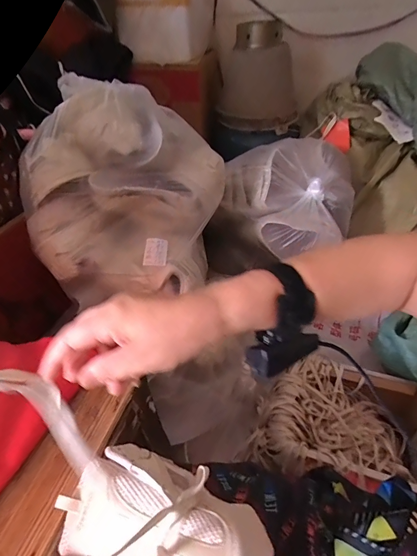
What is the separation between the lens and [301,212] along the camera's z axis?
2.408 feet

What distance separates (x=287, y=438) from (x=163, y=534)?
446 mm

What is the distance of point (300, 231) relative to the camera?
2.344 feet

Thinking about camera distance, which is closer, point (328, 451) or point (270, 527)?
point (270, 527)

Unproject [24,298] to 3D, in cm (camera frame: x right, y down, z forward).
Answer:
(-43.7, 4.8, 78.2)

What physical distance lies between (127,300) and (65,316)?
0.671 metres

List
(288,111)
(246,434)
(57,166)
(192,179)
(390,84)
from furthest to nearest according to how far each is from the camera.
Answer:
(288,111) → (390,84) → (246,434) → (192,179) → (57,166)

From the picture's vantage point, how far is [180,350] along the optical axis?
0.255 meters

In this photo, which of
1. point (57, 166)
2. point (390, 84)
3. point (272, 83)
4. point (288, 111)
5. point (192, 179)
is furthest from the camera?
point (288, 111)

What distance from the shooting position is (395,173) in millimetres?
981

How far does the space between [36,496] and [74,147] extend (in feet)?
1.612

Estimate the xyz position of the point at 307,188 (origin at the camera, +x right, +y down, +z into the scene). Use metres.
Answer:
(0.229, -0.208, 0.762)

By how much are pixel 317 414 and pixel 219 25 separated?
1.170 meters

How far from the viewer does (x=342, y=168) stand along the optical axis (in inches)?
34.73

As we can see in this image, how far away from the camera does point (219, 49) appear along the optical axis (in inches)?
43.84

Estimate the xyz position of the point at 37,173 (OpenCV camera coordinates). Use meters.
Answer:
(-0.276, -0.169, 0.532)

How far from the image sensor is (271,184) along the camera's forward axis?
0.735 meters

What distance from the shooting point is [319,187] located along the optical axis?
0.742 meters

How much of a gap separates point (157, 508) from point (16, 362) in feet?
1.025

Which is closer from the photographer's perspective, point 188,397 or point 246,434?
point 188,397

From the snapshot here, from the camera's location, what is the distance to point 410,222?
3.308 ft

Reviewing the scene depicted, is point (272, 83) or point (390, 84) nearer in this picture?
point (390, 84)

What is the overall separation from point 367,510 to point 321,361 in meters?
0.471
